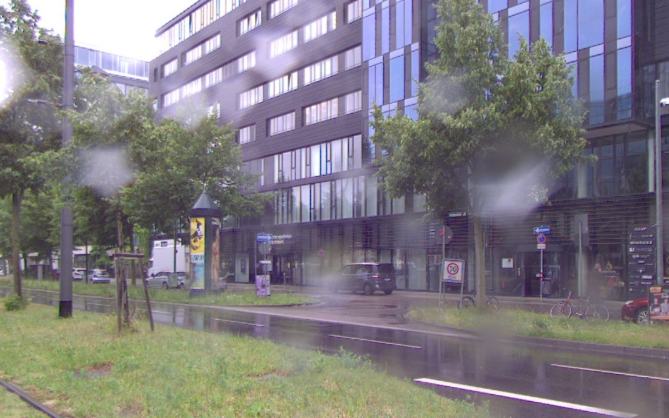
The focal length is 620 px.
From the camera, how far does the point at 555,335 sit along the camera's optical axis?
14.0 meters

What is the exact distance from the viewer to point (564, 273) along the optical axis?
3227 cm

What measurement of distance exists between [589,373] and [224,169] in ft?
81.2

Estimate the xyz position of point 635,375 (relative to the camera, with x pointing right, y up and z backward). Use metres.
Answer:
(6.24, -3.32, -12.61)

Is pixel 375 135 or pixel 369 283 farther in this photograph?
pixel 369 283

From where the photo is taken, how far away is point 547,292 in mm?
32472

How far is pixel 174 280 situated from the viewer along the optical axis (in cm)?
3975

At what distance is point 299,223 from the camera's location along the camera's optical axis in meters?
50.5

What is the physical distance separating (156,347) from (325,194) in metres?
38.0

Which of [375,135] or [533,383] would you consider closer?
[375,135]

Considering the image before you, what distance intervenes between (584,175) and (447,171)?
1428 cm

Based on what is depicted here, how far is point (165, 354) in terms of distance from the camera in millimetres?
9650

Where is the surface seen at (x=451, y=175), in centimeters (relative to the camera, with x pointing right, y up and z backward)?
(398, 108, -2107)

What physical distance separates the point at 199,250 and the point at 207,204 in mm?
2231

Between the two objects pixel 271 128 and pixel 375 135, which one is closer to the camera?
pixel 375 135

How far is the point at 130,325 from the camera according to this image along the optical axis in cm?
1291

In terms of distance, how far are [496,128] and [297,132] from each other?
3300cm

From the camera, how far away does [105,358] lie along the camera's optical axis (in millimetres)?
9713

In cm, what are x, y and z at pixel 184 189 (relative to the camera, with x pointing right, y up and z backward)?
(-823, 101, -3386)

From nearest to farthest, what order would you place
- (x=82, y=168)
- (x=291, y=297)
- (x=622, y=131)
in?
(x=82, y=168) → (x=291, y=297) → (x=622, y=131)

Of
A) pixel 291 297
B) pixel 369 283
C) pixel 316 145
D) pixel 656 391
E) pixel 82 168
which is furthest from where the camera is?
pixel 316 145

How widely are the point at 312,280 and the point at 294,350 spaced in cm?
3985

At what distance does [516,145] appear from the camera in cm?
1834
